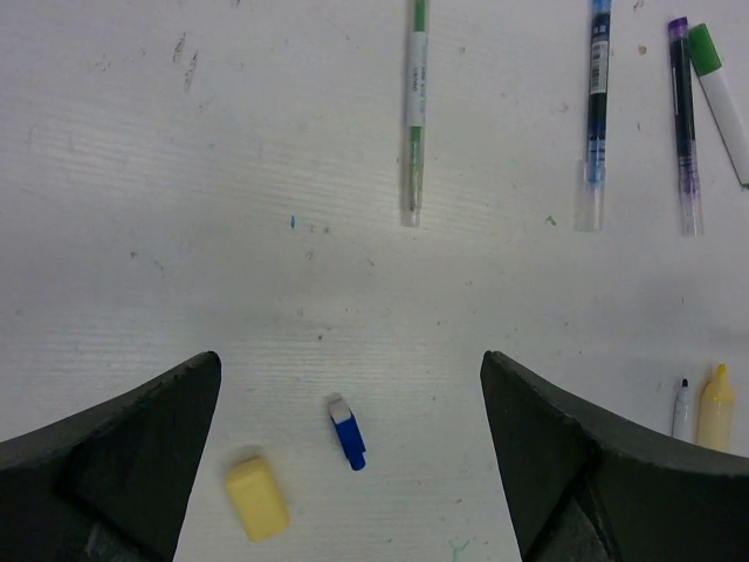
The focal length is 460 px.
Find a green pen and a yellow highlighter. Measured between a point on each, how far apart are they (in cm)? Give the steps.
Green pen: pixel (417, 46), depth: about 24.1 cm
Yellow highlighter: pixel (251, 485), depth: about 23.3 cm
Difference in the image plane: about 24.5 cm
Depth difference = 24.1 - 23.3 = 0.8 cm
Straight-line distance = sqrt(difference in the image plane^2 + depth difference^2) = sqrt(24.5^2 + 0.8^2) = 24.5 cm
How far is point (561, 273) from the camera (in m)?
0.292
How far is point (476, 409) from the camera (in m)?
0.288
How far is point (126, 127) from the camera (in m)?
0.210
